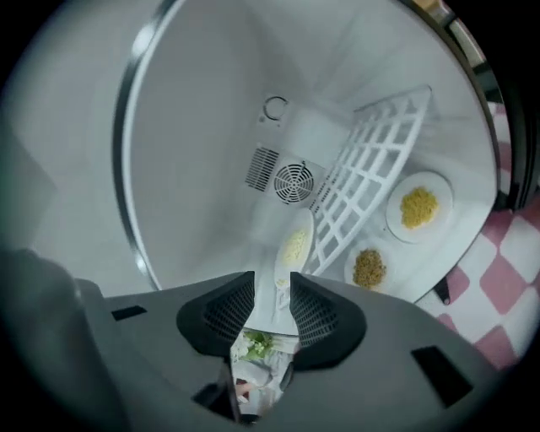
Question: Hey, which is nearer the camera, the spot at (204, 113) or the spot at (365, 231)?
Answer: The spot at (204, 113).

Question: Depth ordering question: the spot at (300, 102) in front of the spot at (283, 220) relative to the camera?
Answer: Yep.

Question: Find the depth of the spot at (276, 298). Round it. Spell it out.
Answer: Nine inches.

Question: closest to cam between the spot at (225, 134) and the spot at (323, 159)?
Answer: The spot at (225, 134).

